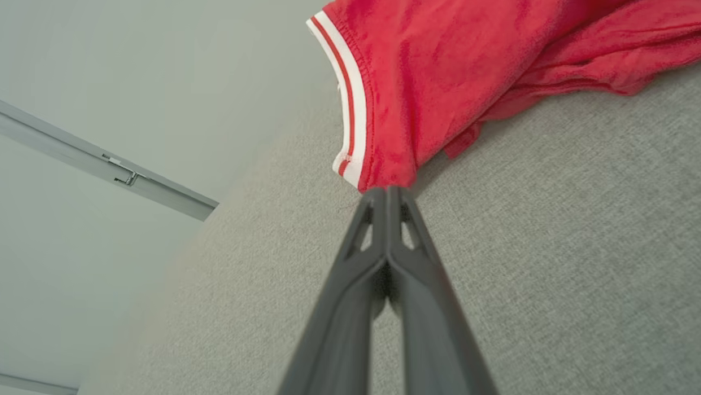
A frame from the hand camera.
Please report the distance between the lens and the surface at column 415, row 22.
7.8 in.
Which one's further back, the surface at column 295, row 62 or the surface at column 289, row 267?
The surface at column 295, row 62.
how far away is the surface at column 674, row 163 from the camera in this shot
5.3 in.
Given the surface at column 629, row 380 and the surface at column 342, row 61, return the one farther from the camera.
The surface at column 342, row 61.
what depth is the surface at column 71, row 63 at
26.0 in.
